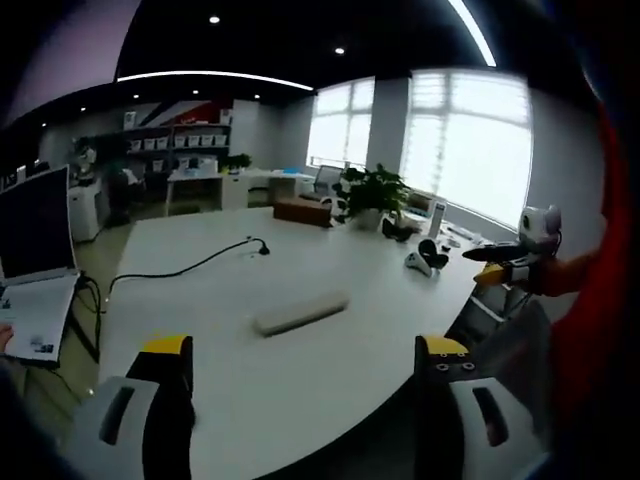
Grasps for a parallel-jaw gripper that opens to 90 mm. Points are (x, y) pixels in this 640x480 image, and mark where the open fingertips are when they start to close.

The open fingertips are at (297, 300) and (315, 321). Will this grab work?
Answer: Yes

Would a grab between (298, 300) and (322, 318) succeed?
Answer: Yes

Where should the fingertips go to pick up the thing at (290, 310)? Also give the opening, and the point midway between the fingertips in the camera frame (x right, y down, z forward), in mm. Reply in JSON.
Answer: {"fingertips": [[295, 300], [315, 322]], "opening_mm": 89, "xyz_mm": [-18, 164, 488]}

